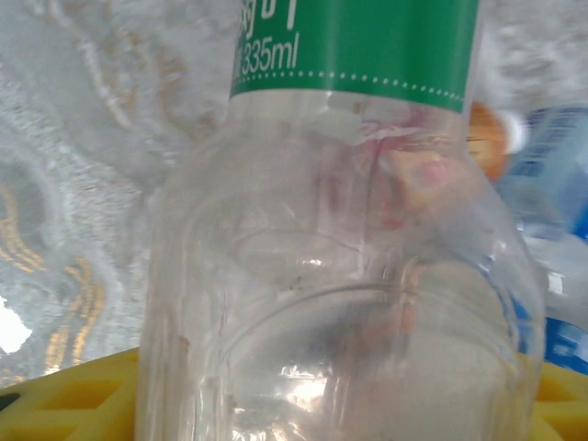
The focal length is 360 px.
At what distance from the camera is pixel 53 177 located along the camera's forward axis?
6.36 inches

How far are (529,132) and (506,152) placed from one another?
73 mm

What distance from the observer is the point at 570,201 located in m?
0.224

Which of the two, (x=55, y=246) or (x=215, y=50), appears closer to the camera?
(x=55, y=246)

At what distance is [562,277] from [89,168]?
0.994ft

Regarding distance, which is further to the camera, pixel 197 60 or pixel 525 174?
pixel 525 174

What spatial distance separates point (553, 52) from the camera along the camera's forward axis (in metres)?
0.293

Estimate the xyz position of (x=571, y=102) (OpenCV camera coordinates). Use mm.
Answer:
(234, -102, 306)

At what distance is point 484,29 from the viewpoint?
260mm

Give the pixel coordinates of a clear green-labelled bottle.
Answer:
(341, 276)

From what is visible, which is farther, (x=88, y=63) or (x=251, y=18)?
(x=88, y=63)

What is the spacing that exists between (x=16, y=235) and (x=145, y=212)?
0.177 ft

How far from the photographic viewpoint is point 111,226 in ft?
0.566

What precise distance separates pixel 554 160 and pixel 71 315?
289 mm

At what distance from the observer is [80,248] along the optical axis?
16.8cm

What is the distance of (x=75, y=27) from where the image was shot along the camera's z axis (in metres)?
0.160

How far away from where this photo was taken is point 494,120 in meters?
0.197

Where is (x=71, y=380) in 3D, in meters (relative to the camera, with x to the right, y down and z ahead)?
(-0.044, 0.031, 0.069)
